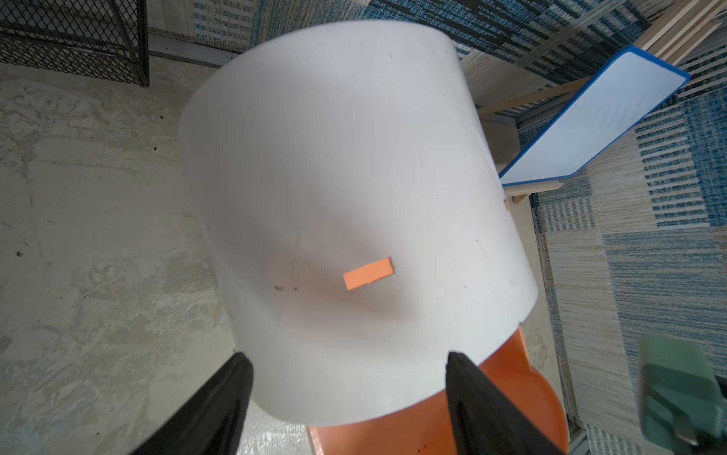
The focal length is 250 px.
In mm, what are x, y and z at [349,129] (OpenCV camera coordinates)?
(-1, -42, 125)

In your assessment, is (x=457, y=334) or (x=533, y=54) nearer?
(x=457, y=334)

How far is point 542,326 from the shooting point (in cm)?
58.9

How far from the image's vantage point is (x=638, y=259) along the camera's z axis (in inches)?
20.44

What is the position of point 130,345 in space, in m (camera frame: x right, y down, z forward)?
(-0.218, 0.116, 0.251)

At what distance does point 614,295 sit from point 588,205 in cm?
19.2

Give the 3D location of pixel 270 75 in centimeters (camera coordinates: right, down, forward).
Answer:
(-3.8, -6.4, 12.0)

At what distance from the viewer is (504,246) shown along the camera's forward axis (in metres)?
0.145

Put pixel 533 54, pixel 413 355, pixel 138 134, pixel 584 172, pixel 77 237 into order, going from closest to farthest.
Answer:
pixel 413 355 → pixel 77 237 → pixel 138 134 → pixel 533 54 → pixel 584 172

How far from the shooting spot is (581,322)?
60.5 centimetres

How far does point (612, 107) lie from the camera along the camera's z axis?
0.378 meters

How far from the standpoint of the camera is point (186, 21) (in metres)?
0.305

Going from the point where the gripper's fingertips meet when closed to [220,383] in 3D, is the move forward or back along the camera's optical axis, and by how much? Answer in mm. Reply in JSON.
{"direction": "back", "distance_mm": 19}

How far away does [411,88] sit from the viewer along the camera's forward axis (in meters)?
0.136

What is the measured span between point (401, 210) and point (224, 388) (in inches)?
3.79

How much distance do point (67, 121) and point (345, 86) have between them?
30.8 centimetres

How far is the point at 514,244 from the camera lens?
153mm

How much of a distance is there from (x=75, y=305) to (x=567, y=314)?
898mm

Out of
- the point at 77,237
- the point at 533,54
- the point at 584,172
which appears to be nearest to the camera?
the point at 77,237

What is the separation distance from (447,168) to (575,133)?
0.413 m

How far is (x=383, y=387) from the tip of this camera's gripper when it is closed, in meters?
0.033

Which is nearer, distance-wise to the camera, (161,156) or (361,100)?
(361,100)

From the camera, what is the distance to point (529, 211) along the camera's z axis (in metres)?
0.620

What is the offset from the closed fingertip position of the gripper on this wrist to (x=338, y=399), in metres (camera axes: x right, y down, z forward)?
(-0.006, 0.027, 0.023)

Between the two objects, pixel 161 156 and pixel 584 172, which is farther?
pixel 584 172

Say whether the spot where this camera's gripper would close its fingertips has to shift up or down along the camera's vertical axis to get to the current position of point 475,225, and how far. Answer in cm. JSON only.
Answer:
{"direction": "up", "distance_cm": 4.9}

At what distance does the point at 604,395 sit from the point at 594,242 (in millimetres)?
323
